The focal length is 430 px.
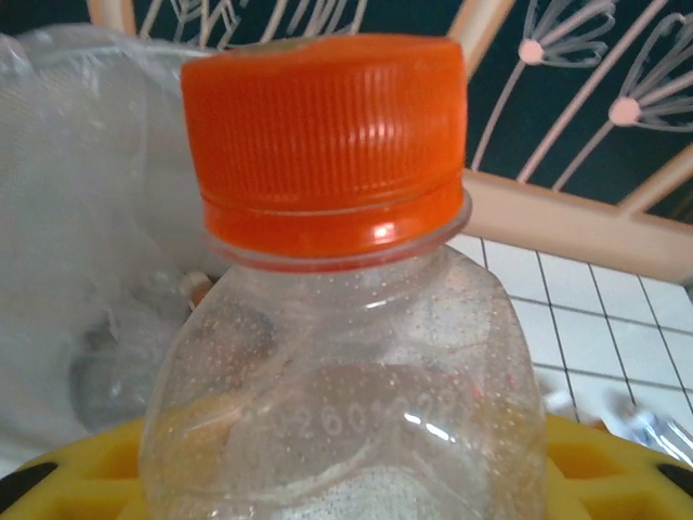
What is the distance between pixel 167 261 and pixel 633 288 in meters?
0.715

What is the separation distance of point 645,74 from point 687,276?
0.470 meters

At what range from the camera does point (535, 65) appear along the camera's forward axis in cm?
45.0

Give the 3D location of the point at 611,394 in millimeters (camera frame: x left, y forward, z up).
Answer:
(-361, 574, -179)

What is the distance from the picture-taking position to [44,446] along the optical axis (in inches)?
14.72

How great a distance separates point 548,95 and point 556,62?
0.040 meters

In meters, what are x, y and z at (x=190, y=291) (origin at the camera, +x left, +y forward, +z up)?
(0.156, 0.431, -0.030)

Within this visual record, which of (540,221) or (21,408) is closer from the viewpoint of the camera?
(21,408)

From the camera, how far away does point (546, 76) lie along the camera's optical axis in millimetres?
460

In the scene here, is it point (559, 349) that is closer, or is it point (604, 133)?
point (604, 133)

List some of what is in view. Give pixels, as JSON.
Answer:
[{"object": "orange cap", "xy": [325, 130]}, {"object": "small clear bottle", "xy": [335, 358]}]

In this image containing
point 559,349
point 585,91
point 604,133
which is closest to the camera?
point 585,91

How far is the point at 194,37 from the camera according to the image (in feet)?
1.440

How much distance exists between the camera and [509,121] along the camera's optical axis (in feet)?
1.672

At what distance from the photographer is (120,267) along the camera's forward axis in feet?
1.215

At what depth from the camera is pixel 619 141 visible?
52.6cm

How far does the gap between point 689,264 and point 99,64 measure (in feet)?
2.911

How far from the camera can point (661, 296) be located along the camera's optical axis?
0.713 meters
